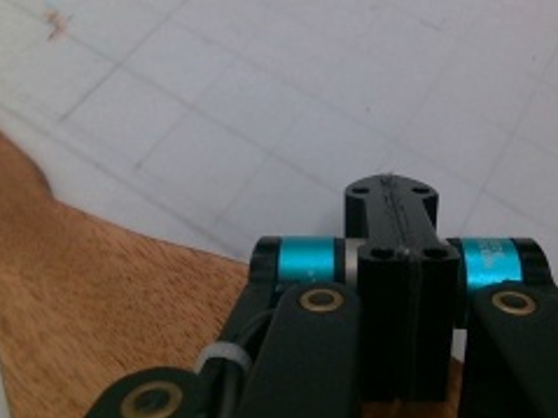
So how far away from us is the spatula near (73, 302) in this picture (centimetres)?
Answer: 11.0
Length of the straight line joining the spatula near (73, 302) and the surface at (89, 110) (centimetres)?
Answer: 4.9
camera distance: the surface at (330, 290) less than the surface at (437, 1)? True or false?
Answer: true
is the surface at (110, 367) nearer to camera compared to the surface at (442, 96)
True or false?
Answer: true
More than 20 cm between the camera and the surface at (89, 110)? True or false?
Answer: false
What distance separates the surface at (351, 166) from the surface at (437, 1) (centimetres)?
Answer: 6.1
